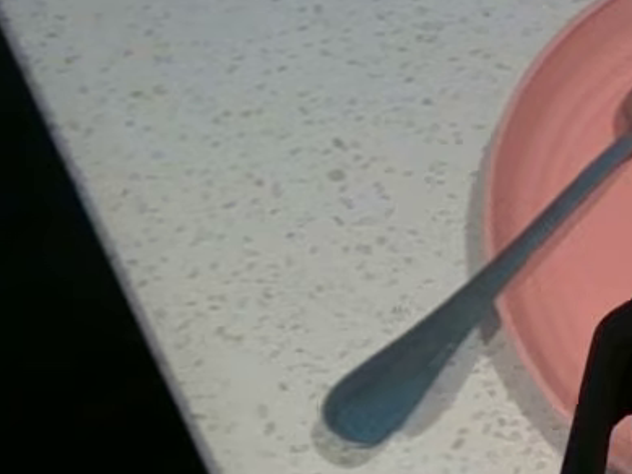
real distance point (15, 197) to the silver fork seen at (580, 185) (inches): 7.3
range to point (187, 429) (inches): 13.4
more remote of point (33, 36) and the silver fork seen at (580, 185): point (33, 36)
farther object (point (202, 463) | point (15, 197)): point (15, 197)
point (403, 331) camera range (inches): 13.4
straight-line distance point (403, 331) to point (187, 429) (inches): 2.9
point-to-point distance point (33, 36)–point (202, 463) (inches): 6.9
